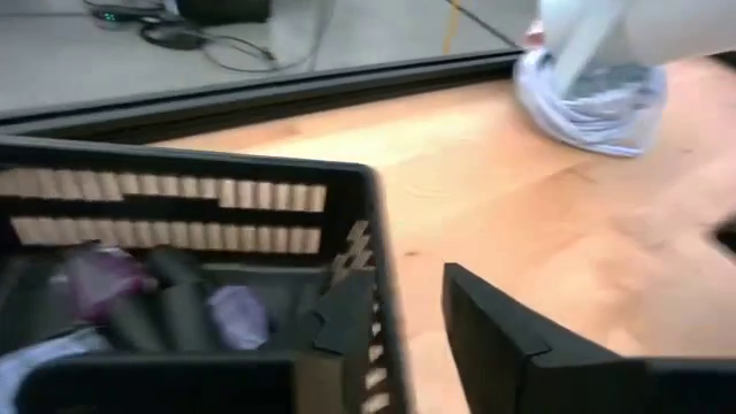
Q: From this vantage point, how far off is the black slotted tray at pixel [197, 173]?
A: 0.136m
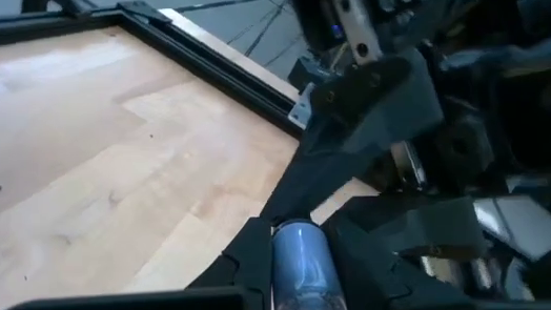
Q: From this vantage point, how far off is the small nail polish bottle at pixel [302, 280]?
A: 0.076m
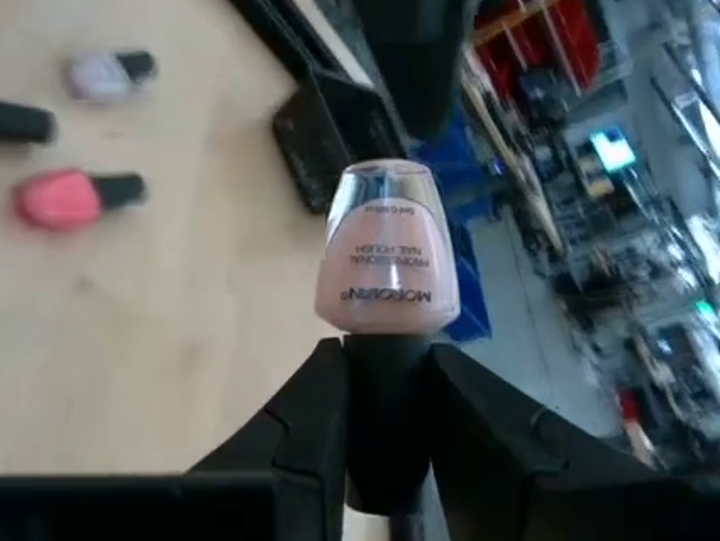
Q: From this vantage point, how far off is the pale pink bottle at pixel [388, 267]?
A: 0.095m
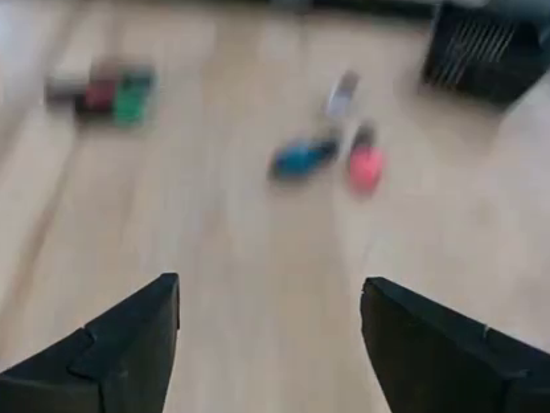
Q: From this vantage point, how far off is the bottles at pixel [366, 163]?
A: 0.326m
